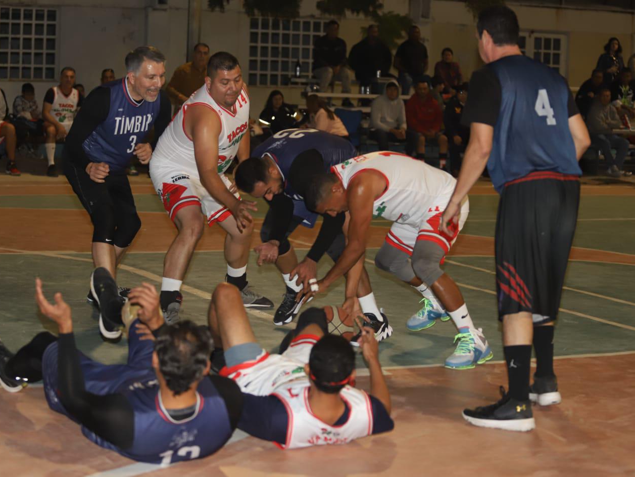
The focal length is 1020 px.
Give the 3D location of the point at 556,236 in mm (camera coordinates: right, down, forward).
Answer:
(1179, -7, 5053)

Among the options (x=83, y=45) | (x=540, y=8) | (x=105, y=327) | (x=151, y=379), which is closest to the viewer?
(x=151, y=379)

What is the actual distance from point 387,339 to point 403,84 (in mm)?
14703

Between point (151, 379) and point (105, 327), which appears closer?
point (151, 379)

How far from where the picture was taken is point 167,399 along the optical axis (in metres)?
4.13

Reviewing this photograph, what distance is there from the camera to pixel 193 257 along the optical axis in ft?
31.9

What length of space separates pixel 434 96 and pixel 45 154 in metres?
7.80

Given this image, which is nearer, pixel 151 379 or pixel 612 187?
pixel 151 379

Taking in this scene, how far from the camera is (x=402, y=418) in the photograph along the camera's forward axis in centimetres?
522

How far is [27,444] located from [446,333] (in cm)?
341

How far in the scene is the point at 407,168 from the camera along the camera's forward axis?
6496 millimetres

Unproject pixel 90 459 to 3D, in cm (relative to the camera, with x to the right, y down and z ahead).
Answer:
(-100, 97, 449)

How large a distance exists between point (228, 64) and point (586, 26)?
928 inches

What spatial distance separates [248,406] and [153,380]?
1.43ft

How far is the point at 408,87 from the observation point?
21.1 metres

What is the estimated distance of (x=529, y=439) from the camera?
495 centimetres

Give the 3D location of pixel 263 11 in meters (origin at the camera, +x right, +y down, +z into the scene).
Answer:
(-1.11, -4.70, 21.12)

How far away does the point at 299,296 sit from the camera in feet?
20.6

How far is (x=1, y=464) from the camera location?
4379 mm

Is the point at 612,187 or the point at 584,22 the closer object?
the point at 612,187

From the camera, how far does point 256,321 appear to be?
7.30m

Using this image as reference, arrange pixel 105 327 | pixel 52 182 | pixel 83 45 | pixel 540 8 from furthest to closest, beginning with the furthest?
1. pixel 540 8
2. pixel 83 45
3. pixel 52 182
4. pixel 105 327

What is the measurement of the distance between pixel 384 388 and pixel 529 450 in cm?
73
